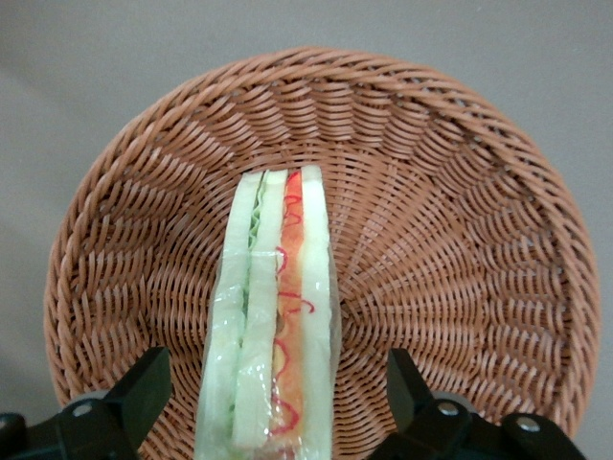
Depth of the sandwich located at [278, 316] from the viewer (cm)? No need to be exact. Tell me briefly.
15 centimetres, roughly.
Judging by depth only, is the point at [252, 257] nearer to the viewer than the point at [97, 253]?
Yep
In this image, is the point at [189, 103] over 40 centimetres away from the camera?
Nope
